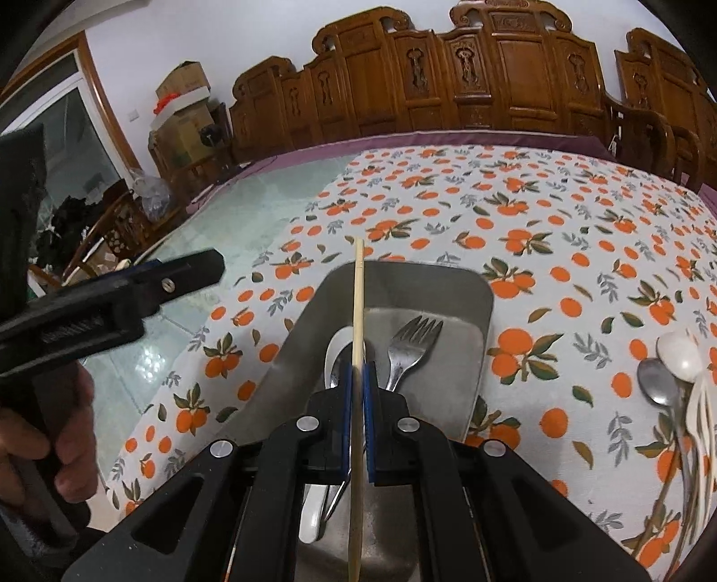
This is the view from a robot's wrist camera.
**distance camera the fork seen at (x=410, y=345)
Measure in centimeters. Just the number.**
19.2

**Estimate depth: the spot at pixel (x=338, y=505). Measure in centimeters. Just the number.**
13.8

**Need to know the nearer one: the pale wooden chopstick seen at (x=357, y=291) or the white spoon seen at (x=336, y=345).**
pale wooden chopstick

**Does the spot at pixel (x=341, y=120) or the metal tray seen at (x=448, y=278) sit farther from the camera?**
spot at pixel (x=341, y=120)

**How far into the scene is the spot at pixel (x=388, y=536), counting from the camera in centimeters? Just the number.**
11.9

**What is the distance between the spot at pixel (x=388, y=536) and the fork seen at (x=410, y=345), measured point to point in centimeters? Just the number.**
13.2

**what is distance of the spot at pixel (x=535, y=182) to the camera
Measure in centimeters. Just the number.**
32.1

**Estimate the camera's range to the spot at pixel (x=362, y=193). Measure in centimeters. Just the number.**
42.3

